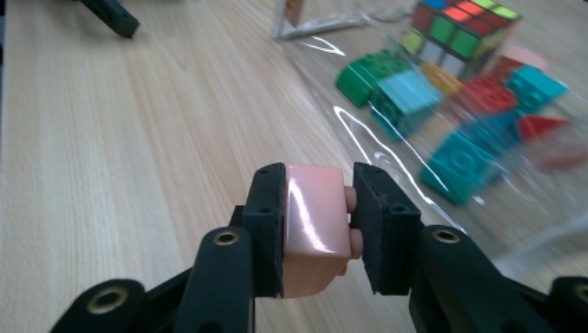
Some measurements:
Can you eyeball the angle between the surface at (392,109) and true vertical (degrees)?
11
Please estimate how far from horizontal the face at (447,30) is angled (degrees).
88
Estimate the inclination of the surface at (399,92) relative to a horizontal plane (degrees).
8
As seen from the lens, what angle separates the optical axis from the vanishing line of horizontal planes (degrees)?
54
